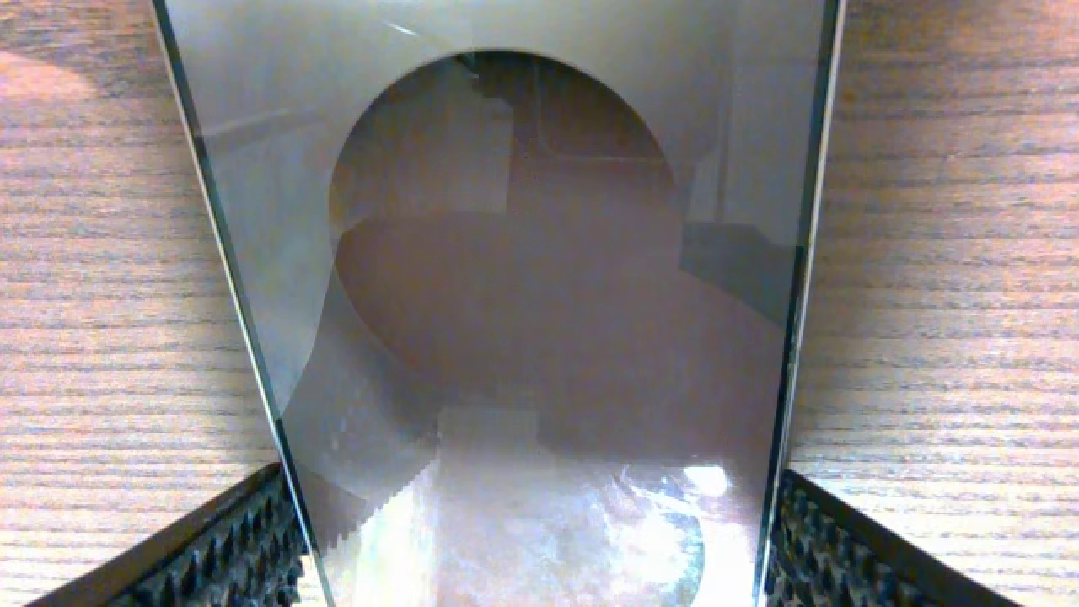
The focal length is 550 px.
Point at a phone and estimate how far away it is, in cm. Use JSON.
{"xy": [511, 177], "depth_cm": 7.7}
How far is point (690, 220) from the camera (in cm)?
7.8
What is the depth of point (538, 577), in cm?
10.3
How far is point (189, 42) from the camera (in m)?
0.071
